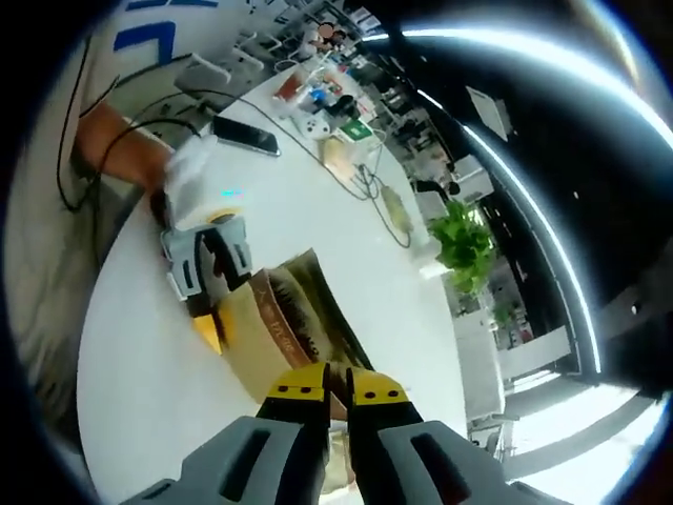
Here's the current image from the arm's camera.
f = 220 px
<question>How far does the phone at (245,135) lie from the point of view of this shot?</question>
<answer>0.368 metres</answer>
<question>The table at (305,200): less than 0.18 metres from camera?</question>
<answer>no</answer>
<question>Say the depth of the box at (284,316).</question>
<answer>0.128 metres</answer>
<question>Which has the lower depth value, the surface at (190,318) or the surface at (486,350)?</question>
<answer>the surface at (190,318)</answer>
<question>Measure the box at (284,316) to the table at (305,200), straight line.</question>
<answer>0.369 metres</answer>
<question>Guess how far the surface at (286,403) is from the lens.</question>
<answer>0.067 metres</answer>
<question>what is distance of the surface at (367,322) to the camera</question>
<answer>0.449 metres</answer>
